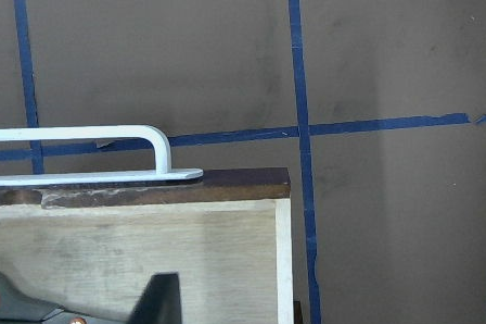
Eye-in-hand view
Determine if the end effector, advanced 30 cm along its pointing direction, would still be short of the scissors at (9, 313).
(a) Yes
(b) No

(b) No

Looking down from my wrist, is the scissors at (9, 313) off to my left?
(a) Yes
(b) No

(a) Yes

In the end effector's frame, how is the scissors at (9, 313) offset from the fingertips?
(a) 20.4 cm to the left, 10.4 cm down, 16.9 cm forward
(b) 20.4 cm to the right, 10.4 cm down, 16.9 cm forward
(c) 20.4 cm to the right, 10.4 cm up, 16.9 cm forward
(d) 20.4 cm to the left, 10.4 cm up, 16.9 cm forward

(a) 20.4 cm to the left, 10.4 cm down, 16.9 cm forward

